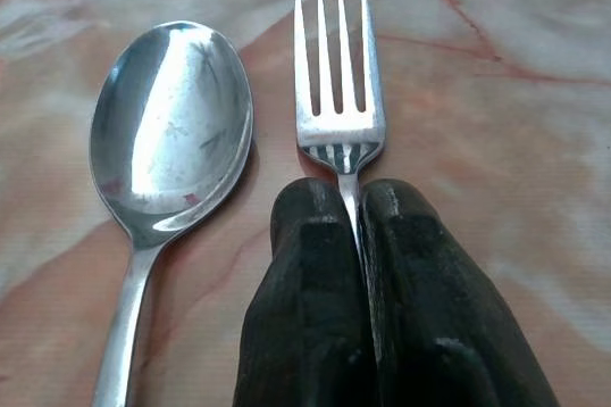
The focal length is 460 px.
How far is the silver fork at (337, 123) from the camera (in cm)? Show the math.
Real size ~ 2.4 cm
Edge pixels: (296, 125), (383, 121)
Apparent size = sqrt((383 - 296)**2 + (125 - 121)**2) = 87 px
Depth = focal length * real size / apparent size = 460 * 2.4 / 87 = 12.7 cm
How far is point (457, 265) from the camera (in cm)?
7.3
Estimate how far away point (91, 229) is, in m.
0.115
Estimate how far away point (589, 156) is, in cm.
12.2
